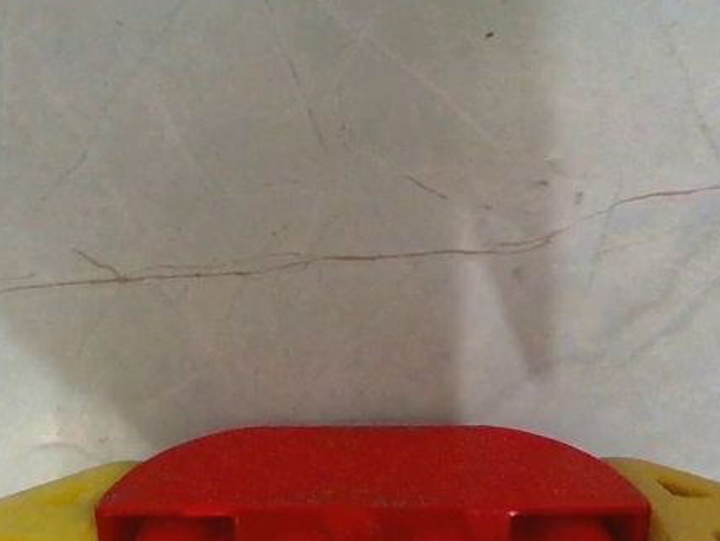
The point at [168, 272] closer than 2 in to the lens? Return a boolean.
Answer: false
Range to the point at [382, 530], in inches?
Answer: The camera is 2.9 in from the point at [382, 530].
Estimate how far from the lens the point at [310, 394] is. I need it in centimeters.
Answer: I'd say 9.7 cm.
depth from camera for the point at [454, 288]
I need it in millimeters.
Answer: Around 93 mm.
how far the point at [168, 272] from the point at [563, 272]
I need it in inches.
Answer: About 2.2 in.
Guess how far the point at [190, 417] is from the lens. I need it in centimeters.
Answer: The depth is 9.8 cm.
